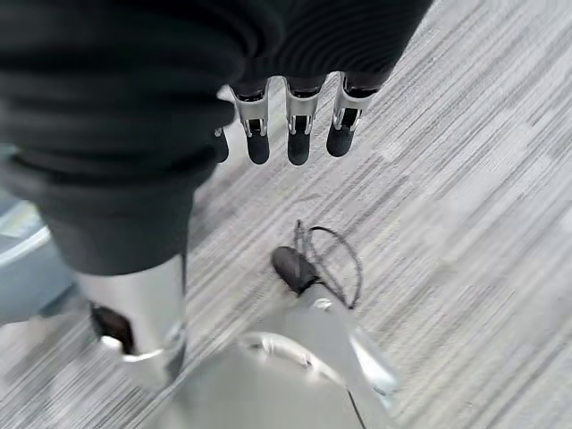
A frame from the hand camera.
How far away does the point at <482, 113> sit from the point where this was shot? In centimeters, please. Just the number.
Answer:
64.0
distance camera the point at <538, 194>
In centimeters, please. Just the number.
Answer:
60.3
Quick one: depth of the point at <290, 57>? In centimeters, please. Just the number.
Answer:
8.0
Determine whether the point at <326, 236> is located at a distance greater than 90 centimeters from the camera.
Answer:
no
